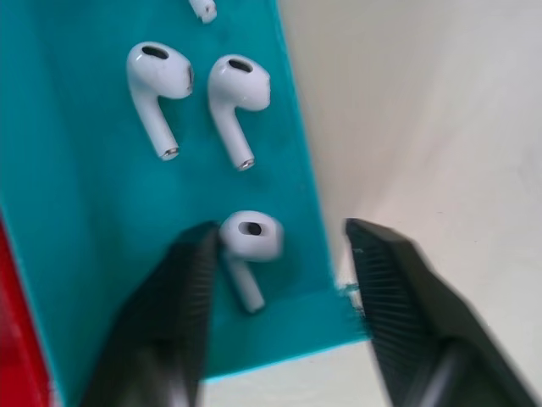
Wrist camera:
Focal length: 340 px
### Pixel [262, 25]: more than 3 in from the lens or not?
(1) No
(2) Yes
2

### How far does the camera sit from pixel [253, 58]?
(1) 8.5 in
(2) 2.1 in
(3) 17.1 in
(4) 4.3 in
4

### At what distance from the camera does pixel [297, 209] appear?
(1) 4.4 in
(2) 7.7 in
1

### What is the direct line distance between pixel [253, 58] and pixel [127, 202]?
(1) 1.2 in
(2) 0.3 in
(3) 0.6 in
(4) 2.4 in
4

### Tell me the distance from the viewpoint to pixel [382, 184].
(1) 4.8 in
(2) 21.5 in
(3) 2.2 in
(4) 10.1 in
1

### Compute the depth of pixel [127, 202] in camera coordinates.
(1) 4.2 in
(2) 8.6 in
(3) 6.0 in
1

